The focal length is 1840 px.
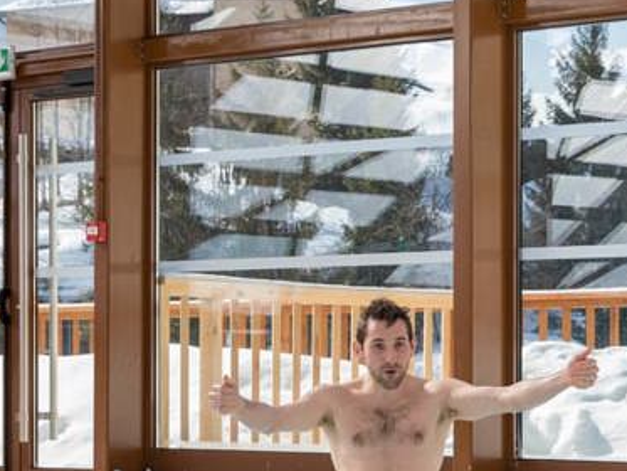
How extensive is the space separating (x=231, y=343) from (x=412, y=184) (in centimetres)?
136

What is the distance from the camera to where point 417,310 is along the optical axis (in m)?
8.62

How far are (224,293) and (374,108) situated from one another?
1252 millimetres

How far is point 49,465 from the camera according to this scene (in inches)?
385

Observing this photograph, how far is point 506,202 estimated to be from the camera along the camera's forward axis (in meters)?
8.28

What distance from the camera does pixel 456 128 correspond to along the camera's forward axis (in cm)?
831

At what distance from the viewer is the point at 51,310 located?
9869mm

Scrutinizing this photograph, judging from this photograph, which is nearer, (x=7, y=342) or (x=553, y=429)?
(x=553, y=429)

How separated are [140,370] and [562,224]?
248cm

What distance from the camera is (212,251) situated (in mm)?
9342

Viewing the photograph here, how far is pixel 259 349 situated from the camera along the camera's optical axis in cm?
921

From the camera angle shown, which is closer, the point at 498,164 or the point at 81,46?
the point at 498,164

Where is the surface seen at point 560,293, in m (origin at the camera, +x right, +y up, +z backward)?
(1.11, -0.26, -8.23)

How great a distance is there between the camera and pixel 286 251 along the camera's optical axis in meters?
9.05

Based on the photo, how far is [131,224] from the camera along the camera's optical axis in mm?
9452

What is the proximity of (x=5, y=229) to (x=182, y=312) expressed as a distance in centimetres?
123

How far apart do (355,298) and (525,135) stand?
1.15 metres

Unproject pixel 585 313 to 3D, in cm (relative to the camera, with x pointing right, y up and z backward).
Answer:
(121, -35, -817)

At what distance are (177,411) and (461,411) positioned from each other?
4.08 metres

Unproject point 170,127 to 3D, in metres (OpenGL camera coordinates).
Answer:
(-0.74, 0.56, -9.58)
